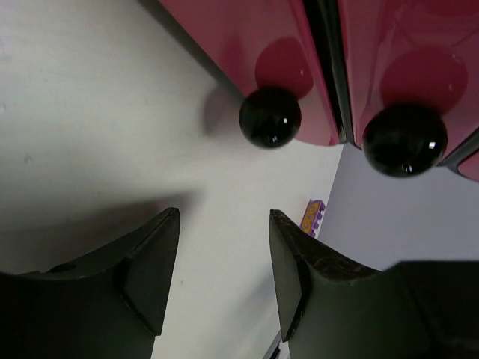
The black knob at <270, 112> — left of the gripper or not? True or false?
False.

